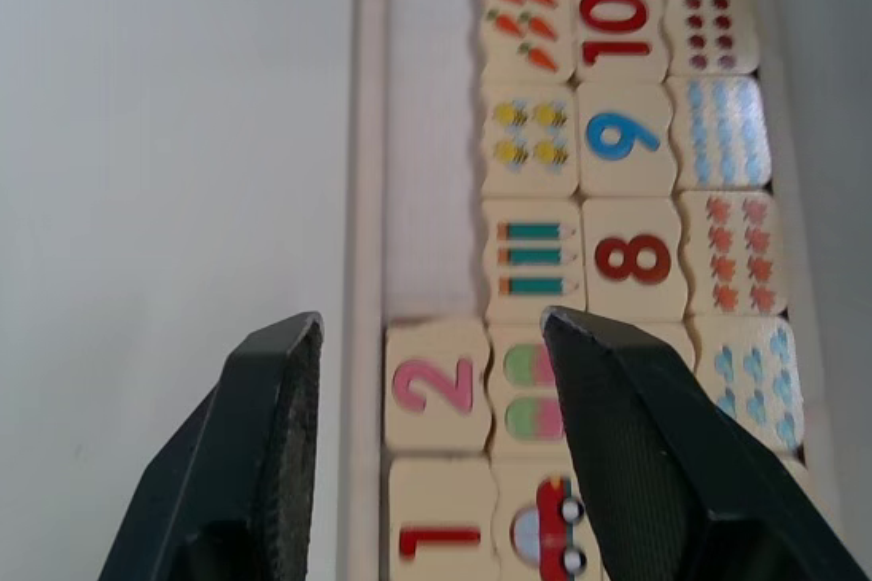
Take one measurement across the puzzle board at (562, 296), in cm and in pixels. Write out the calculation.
True span ≈ 13.1 cm
Edge pixels: (349, 296), (810, 296)
Span in pixels = 810 - 349 = 461 px
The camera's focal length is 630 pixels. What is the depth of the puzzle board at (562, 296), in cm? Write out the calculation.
Depth = focal length · true span / span in pixels = 630 · 13.1 / 461 = 17.9 cm
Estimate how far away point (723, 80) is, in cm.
18.7
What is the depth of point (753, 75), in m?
0.190
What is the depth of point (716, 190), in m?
0.180
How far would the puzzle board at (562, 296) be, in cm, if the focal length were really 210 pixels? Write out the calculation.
Depth = focal length · true span / span in pixels = 210 · 13.1 / 461 = 6.0 cm
